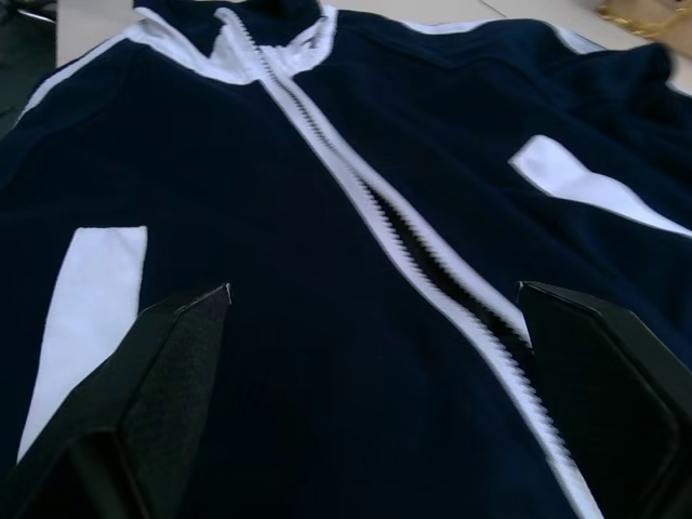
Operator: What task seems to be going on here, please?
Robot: Possibly handling or zipping a jacket
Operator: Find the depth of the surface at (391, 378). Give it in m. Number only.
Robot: 0.138
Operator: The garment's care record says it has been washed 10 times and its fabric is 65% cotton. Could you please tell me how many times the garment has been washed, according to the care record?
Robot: 10 times
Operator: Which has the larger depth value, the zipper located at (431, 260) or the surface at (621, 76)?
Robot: surface at (621, 76)
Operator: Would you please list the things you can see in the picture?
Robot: Navy jacket, white zipper, two gripper fingers, light surface
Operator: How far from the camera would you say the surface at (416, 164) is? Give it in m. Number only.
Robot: 0.208
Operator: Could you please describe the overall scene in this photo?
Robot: A dark navy garment with white trim is spread out on a light surface, with its front facing the camera. Two dark gripper fingers reach in from the lower left and lower right. Something brownish is partly visible in the top right corner.
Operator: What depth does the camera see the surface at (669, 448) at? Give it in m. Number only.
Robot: 0.056
